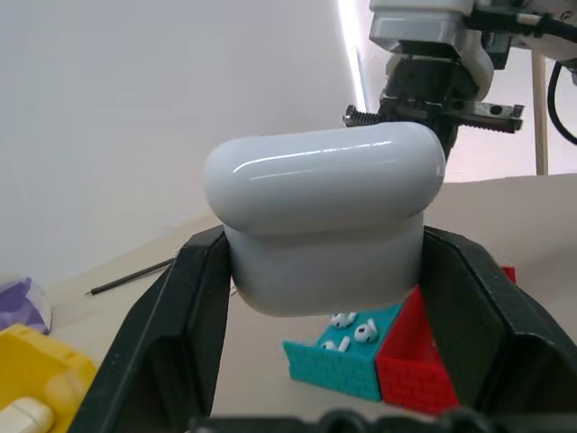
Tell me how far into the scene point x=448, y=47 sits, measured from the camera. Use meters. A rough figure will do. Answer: Approximately 0.17 m
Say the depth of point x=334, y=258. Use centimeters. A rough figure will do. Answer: Approximately 9 cm
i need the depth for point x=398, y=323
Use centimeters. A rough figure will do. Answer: Approximately 25 cm
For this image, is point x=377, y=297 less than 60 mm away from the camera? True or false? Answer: False
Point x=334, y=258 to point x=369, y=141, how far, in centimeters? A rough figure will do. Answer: Approximately 3 cm
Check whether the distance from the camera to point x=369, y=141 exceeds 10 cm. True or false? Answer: False
